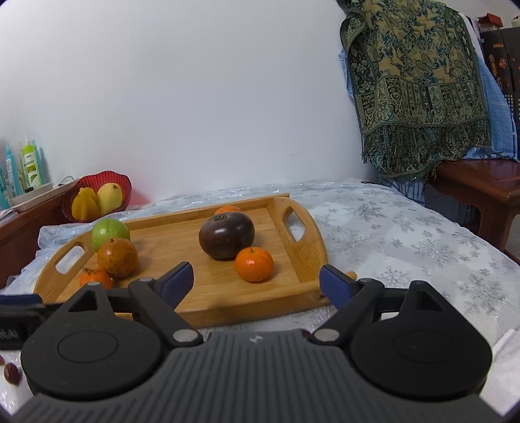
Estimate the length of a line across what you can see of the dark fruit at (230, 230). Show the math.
Real size ≈ 6.5 cm
Opposite edges: (206, 254), (247, 215)
Size in the image = √((247 − 206)² + (254 − 215)²) = 57 px
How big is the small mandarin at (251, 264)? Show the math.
Real size ≈ 3.9 cm
Opposite edges: (234, 264), (274, 264)
Size in the image = 274 − 234 = 40 px
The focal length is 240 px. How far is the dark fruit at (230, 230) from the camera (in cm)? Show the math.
Depth = focal length × real size / size in the image = 240 × 6.5 / 57 = 27.4 cm
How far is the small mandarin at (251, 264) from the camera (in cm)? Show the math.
Depth = focal length × real size / size in the image = 240 × 3.9 / 40 = 23.4 cm
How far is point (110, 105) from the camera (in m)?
0.625
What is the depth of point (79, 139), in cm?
64.8
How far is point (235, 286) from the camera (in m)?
0.229
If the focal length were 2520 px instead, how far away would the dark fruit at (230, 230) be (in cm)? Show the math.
Depth = focal length × real size / size in the image = 2520 × 6.5 / 57 = 287.4 cm
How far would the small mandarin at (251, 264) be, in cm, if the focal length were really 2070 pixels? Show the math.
Depth = focal length × real size / size in the image = 2070 × 3.9 / 40 = 201.8 cm
